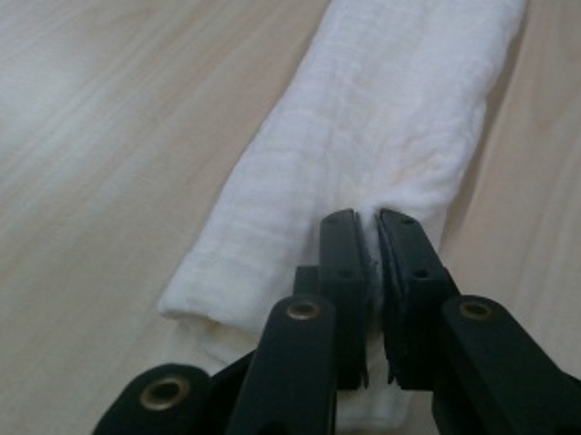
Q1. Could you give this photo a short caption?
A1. Robot gripper pinching a folded white cloth

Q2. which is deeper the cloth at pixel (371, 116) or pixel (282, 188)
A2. The cloth at pixel (371, 116)

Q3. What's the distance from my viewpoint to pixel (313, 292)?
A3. 8.3 cm

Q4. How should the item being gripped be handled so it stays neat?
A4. Pinch it firmly but gently and lift slowly so its folds stay in place.

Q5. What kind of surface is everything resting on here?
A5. A light wood-grain surface

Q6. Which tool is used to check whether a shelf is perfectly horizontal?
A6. A spirit level

